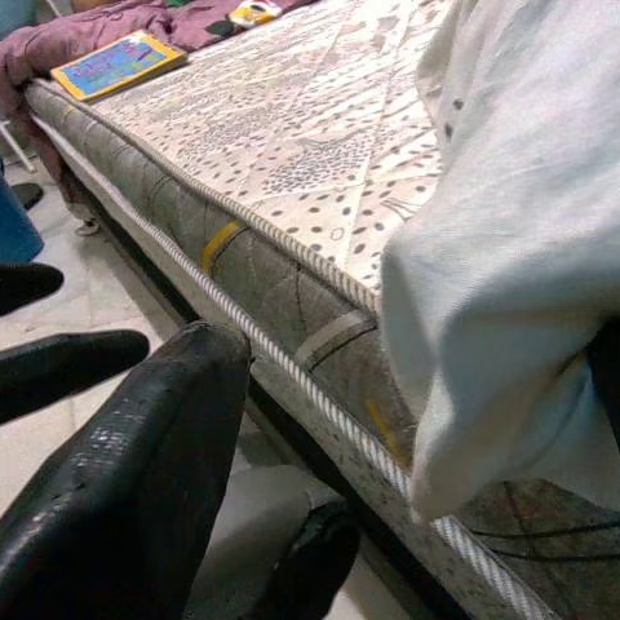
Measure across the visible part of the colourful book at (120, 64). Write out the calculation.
Actual span ≈ 17.8 cm
Opposite edges: (65, 88), (168, 44)
Span in the image = √((168 - 65)² + (88 - 44)²) = 112 px
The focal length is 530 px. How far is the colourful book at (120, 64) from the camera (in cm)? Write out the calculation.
Depth = focal length · actual span / span in the image = 530 · 17.8 / 112 = 84.2 cm
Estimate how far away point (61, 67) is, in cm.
91.7
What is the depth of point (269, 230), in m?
0.313
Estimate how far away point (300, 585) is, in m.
0.324
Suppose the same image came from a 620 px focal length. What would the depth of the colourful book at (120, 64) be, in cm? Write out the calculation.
Depth = focal length · actual span / span in the image = 620 · 17.8 / 112 = 98.5 cm
